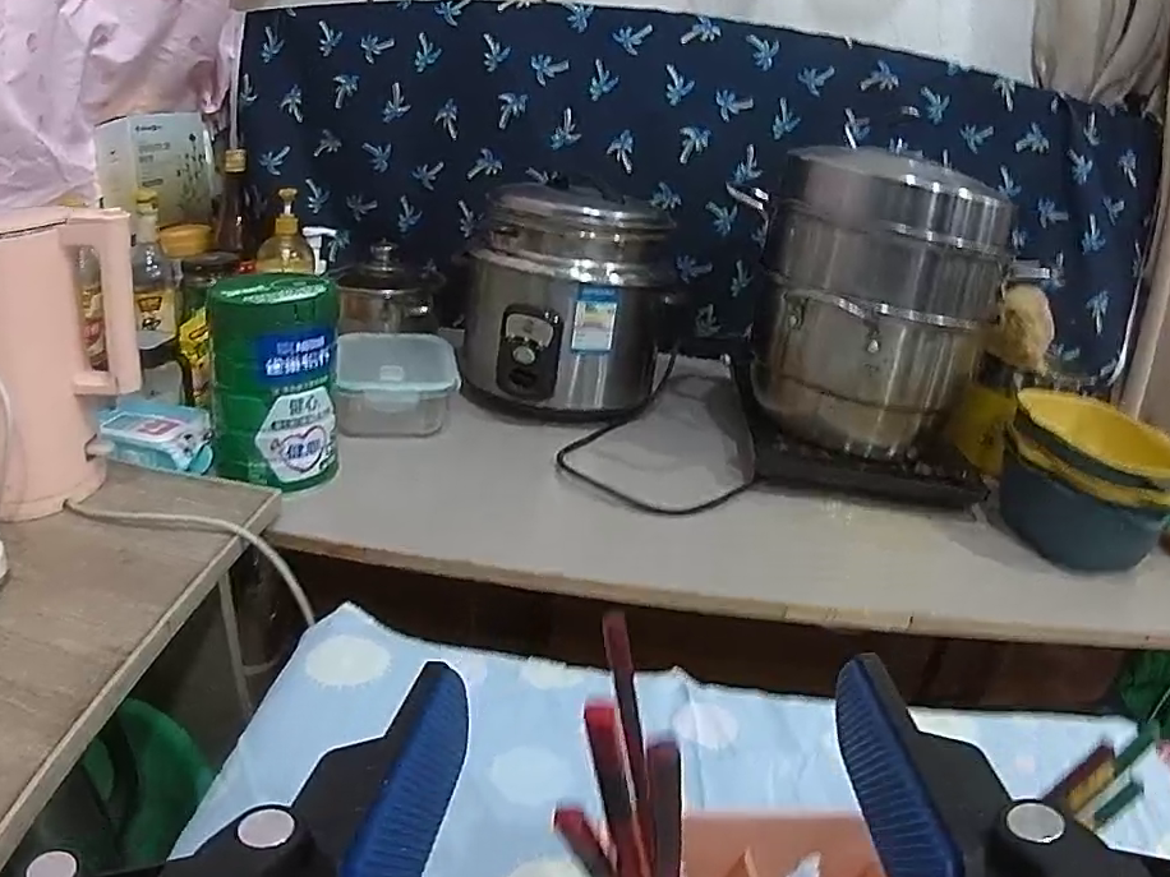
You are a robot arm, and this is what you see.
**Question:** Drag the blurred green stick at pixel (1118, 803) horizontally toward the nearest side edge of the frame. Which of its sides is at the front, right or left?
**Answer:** right

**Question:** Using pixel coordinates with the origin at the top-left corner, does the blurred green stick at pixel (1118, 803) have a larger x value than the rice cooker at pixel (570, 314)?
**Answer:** yes

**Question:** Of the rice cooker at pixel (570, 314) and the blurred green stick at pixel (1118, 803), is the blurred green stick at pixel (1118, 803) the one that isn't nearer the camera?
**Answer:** no

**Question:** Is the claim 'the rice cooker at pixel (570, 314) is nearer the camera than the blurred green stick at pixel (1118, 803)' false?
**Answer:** yes

